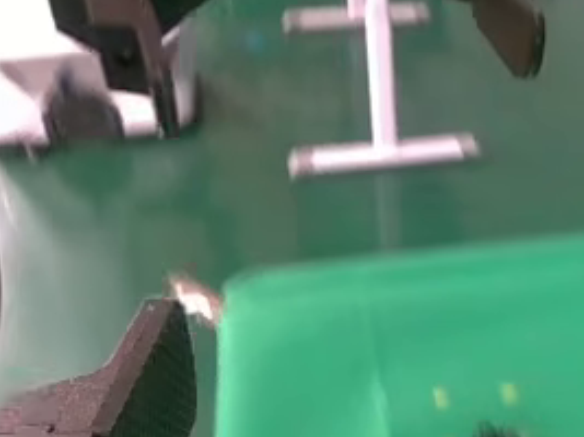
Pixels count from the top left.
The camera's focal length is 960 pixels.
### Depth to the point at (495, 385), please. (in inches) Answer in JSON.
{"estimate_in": 28.3}

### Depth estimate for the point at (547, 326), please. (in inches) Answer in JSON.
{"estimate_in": 30.2}

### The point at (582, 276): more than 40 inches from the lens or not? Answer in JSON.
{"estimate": false}

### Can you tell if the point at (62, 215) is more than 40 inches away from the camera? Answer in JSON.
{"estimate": true}

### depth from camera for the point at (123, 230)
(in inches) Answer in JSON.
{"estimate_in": 73.9}

